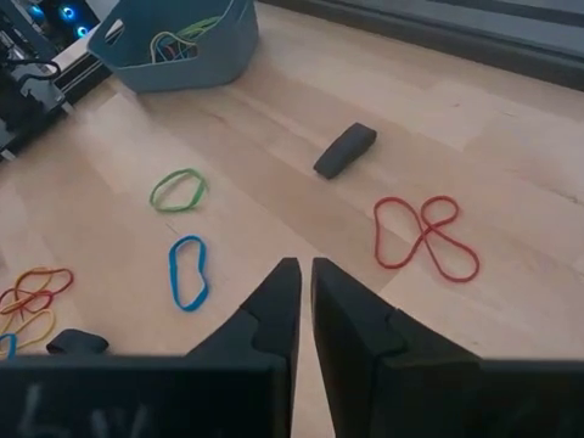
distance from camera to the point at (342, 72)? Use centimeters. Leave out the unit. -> 43.5
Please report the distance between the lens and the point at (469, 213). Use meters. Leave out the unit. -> 0.304
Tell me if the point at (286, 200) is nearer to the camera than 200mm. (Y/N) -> N
